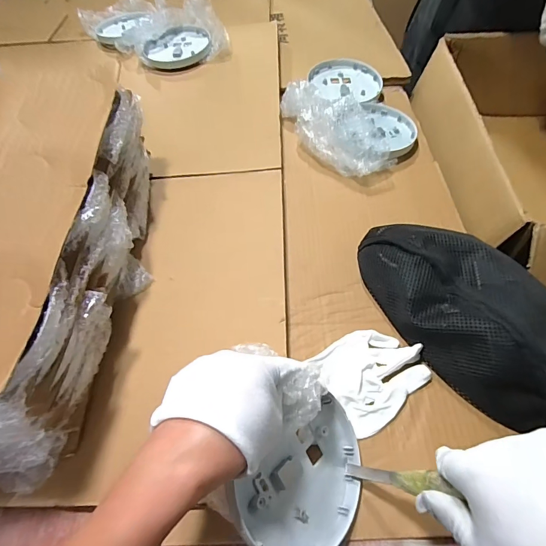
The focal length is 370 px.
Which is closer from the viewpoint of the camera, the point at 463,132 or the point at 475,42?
the point at 463,132

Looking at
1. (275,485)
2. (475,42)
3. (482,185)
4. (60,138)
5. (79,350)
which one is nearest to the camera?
(275,485)

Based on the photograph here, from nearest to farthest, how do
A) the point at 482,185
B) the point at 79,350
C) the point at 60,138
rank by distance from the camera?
1. the point at 79,350
2. the point at 60,138
3. the point at 482,185

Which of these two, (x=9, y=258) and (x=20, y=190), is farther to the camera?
(x=20, y=190)

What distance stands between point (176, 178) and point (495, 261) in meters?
0.442

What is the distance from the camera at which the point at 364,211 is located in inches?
20.89

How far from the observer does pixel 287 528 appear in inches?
11.76

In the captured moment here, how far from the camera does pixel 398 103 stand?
0.685m

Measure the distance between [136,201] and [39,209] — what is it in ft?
0.438

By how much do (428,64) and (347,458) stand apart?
71.2 centimetres

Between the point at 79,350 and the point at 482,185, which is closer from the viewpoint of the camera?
the point at 79,350

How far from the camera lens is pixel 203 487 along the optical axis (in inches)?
8.69

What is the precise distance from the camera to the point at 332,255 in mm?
495

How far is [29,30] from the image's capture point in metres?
0.811

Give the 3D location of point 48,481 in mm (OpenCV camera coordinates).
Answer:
(-205, 190, 334)

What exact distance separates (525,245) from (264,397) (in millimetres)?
385

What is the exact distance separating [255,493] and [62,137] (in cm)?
40.3

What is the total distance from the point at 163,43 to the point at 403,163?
544 millimetres

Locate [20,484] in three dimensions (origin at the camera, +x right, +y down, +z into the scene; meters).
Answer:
(-0.229, 0.191, 0.331)

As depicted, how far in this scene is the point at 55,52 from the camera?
0.761 m

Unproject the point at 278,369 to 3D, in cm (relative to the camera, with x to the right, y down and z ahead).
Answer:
(0.4, 7.5, 28.4)

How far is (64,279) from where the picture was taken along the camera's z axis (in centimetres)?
31.4

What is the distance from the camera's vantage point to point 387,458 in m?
0.358
